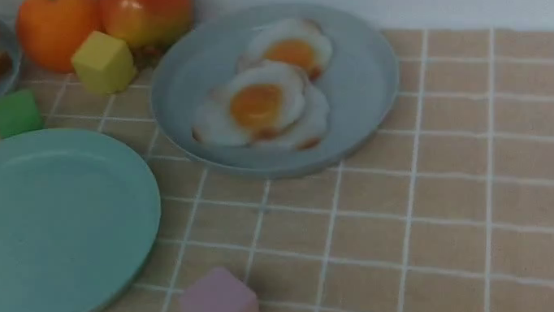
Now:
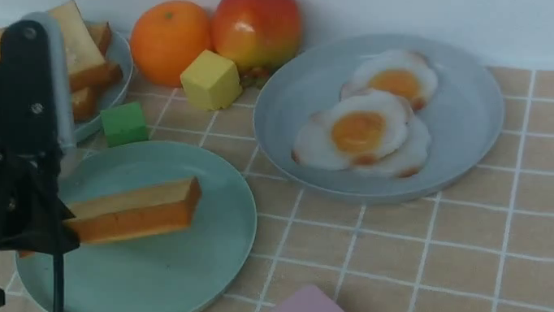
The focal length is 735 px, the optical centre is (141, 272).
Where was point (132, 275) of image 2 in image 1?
[35, 272]
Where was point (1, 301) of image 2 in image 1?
moved
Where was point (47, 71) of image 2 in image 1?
moved
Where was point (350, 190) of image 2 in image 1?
[253, 166]
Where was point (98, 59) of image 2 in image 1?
out of view
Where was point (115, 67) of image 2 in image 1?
[2, 56]
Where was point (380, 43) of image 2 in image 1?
[274, 13]
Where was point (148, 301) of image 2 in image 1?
[53, 297]
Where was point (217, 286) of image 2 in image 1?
[124, 276]
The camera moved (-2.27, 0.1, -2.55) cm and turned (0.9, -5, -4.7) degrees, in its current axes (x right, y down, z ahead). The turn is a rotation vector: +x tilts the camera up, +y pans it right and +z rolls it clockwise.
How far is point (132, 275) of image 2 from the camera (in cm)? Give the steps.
In image 1: (35, 272)
Lens distortion: small
Corrected for the turn = (35, 272) rotated by (-0.9, 5, 4.7) degrees = (100, 277)
Parallax in x = 100 − 132 = -32 px
Pixels from centre = 100 − 141 = -41 px
Depth = (focal length × move right − pixels from centre × move ahead) / parallax = (735 × (-2.27) − (-41) × (-2.55)) / (-32) = (-1668.45 − 104.55) / (-32) = -1773 / (-32) = 55.4 cm
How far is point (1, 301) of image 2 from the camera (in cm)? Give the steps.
In image 1: it moved, so can't triangulate
Estimated depth ≈ 41.8 cm
